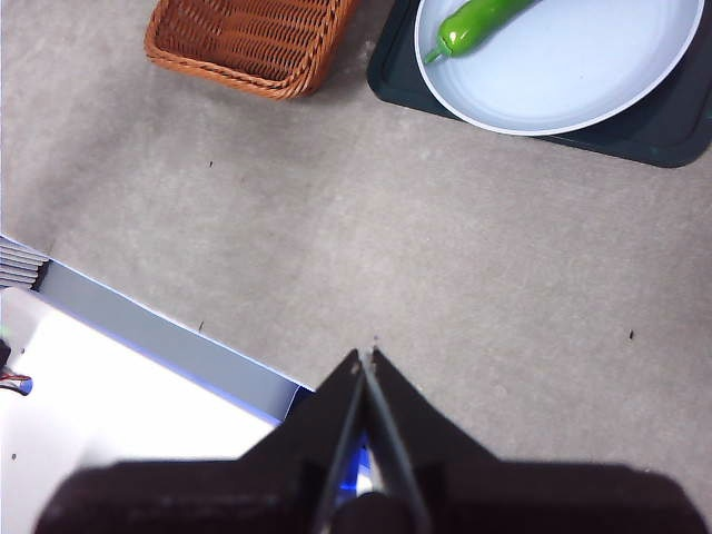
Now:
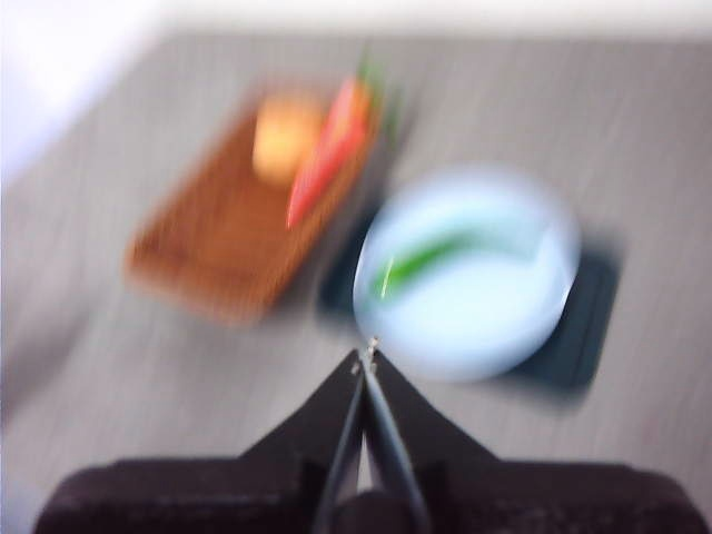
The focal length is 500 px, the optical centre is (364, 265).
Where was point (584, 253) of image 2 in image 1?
out of view
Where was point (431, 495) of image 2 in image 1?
on the gripper
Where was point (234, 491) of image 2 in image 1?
on the gripper
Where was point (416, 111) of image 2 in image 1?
out of view
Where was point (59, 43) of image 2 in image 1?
out of view
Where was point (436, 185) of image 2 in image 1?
out of view
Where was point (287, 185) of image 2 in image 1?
out of view
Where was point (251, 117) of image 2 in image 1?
out of view
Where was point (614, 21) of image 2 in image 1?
out of view
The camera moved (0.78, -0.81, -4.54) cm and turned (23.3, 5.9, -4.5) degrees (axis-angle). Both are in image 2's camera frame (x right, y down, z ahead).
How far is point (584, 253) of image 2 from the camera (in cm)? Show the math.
In image 1: out of view, so can't triangulate
Depth ≈ 47.5 cm
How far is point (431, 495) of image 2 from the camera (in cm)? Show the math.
In image 1: it moves with the camera, so can't triangulate
Depth ≈ 6.5 cm
